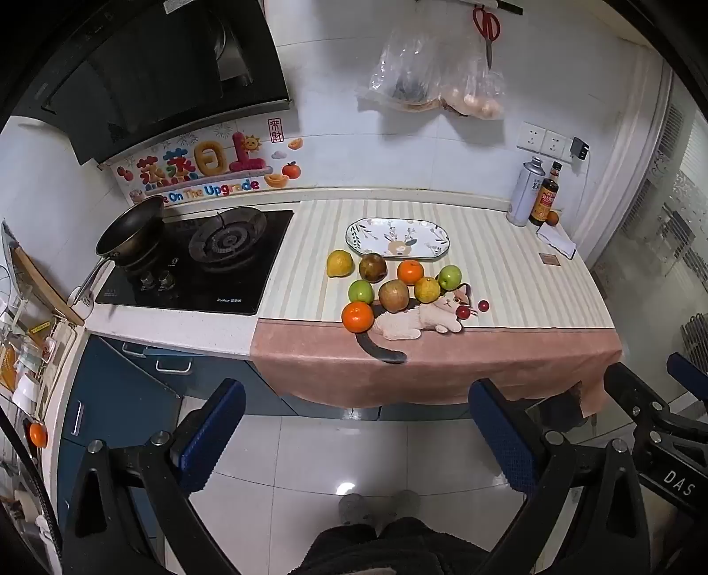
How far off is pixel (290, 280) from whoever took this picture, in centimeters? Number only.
65.5
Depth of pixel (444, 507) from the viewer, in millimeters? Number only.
891
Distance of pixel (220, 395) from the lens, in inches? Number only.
3.7
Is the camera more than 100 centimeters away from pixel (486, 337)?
no
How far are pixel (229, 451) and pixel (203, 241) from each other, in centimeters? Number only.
97.5
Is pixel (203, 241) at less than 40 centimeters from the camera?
no
